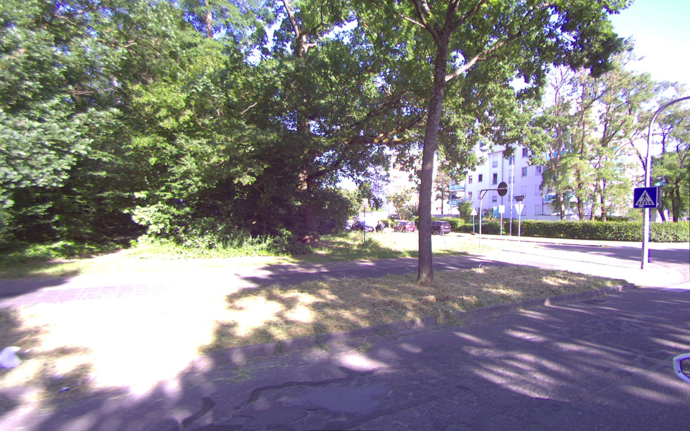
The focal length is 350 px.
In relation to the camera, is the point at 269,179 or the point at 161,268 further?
the point at 269,179

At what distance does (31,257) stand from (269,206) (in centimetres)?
786

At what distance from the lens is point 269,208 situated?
14.8 metres

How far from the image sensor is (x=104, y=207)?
16675mm

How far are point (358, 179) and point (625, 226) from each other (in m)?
25.3

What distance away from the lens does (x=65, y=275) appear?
8.02 metres

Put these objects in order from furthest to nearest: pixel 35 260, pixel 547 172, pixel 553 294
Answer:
pixel 547 172
pixel 35 260
pixel 553 294

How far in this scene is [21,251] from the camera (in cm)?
1151

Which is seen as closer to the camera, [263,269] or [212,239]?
[263,269]

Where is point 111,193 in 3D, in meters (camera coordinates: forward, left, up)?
(16.39, 10.95, 1.08)

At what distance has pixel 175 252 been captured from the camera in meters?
12.0

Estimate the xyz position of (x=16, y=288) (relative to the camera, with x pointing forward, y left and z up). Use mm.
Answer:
(6649, 6227, -1275)

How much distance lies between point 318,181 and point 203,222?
6.80m

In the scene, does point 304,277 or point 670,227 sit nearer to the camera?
point 304,277

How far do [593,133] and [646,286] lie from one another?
96.6 feet

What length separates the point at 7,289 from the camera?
656cm

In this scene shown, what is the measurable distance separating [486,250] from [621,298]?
8.53 metres

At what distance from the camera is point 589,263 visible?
42.8ft

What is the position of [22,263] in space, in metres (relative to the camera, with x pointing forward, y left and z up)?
(9.58, 8.81, -1.18)

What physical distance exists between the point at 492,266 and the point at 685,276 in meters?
5.87

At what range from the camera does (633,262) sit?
13.9 m

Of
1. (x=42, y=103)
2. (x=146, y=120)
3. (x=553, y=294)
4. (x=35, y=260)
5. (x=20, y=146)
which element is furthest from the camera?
(x=146, y=120)

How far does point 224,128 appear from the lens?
9137mm
